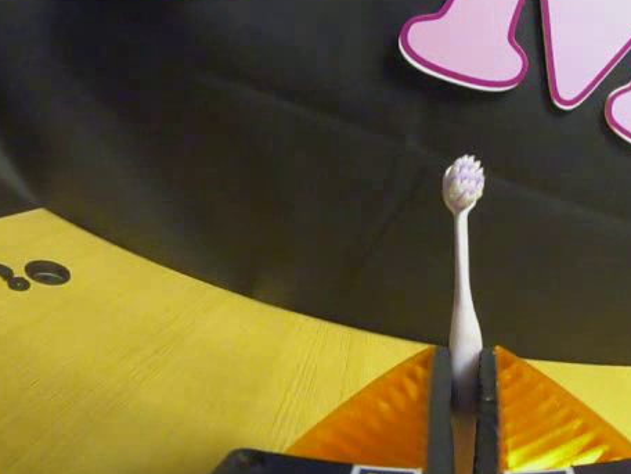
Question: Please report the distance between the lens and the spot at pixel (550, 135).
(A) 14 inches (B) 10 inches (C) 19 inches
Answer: A

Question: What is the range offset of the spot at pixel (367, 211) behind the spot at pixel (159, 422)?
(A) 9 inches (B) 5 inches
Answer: B

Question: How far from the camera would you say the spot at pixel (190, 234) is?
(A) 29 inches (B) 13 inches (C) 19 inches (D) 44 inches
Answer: C

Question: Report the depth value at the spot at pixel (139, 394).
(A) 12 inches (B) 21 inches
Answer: A

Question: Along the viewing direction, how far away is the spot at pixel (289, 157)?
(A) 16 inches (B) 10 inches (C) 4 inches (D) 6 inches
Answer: A

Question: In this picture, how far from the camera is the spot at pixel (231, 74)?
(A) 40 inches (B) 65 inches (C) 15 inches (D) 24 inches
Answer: C

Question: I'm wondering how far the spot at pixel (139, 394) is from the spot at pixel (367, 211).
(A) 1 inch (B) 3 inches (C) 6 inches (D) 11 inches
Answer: D

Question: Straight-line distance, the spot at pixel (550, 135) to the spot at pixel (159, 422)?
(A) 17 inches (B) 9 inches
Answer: A

